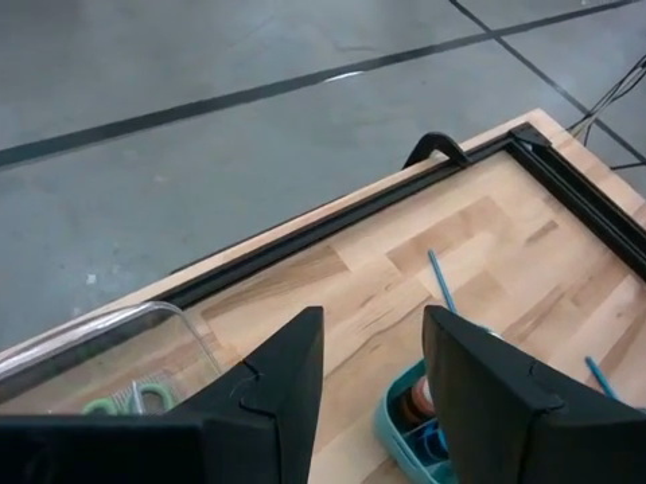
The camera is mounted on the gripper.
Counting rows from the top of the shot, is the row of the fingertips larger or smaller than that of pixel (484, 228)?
Larger
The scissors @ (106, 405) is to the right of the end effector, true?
Nope
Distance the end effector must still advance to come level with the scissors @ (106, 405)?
0.199 m
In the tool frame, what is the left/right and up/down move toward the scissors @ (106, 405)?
Left 0.204 m, down 0.194 m
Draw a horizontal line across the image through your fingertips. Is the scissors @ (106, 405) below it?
Yep
